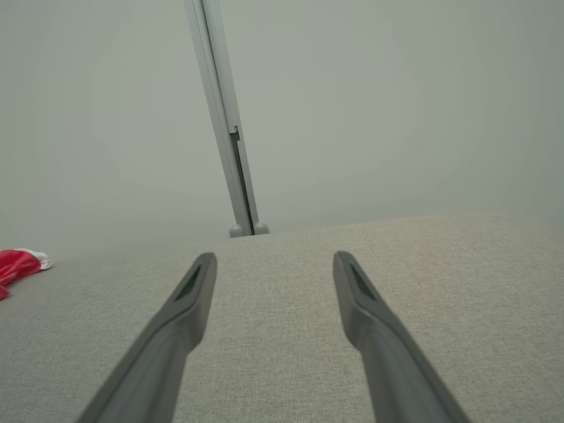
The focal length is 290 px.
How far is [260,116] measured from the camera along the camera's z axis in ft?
2.346

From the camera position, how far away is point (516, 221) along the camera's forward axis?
1.394 ft

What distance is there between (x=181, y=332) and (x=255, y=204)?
0.736 m

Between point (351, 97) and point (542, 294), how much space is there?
552 mm

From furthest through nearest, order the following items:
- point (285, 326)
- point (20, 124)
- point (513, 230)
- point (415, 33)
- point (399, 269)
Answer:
point (20, 124), point (415, 33), point (513, 230), point (399, 269), point (285, 326)

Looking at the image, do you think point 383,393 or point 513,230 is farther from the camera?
point 513,230

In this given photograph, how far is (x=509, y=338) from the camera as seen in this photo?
0.232 metres

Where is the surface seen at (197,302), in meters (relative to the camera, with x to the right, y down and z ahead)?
(-0.024, 0.026, 0.079)

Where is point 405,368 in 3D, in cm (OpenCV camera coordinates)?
(2.7, 3.5, 6.2)

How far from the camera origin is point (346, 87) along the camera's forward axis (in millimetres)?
692

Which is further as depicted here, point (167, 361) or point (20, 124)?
point (20, 124)

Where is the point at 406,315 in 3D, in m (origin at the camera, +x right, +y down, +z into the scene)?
(0.114, 0.096, 0.265)

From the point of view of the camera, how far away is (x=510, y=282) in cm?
29.6

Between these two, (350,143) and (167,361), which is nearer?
(167,361)

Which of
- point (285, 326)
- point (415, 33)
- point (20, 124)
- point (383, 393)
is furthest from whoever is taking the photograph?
point (20, 124)

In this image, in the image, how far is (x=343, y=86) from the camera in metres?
0.690

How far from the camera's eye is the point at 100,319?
0.305m

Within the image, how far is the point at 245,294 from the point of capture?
1.043 ft

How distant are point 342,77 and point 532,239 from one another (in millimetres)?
493

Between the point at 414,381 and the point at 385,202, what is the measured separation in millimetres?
787

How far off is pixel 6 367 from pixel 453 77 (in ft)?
2.972

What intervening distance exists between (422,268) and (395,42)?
0.544 metres

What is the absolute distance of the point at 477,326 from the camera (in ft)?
0.807
